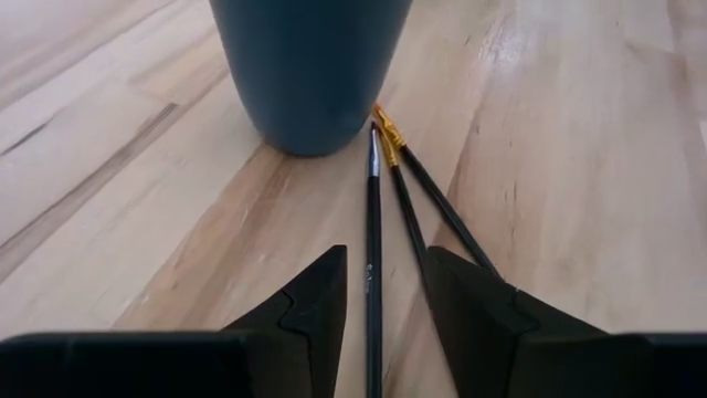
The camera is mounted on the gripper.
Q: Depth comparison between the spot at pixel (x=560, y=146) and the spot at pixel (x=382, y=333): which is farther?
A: The spot at pixel (x=560, y=146)
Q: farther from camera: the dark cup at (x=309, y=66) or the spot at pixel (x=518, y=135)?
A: The spot at pixel (x=518, y=135)
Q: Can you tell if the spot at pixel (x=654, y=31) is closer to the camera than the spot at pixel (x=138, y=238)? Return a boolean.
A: False
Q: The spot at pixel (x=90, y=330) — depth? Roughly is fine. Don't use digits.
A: Twelve centimetres
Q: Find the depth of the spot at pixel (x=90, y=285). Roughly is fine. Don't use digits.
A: Thirteen centimetres
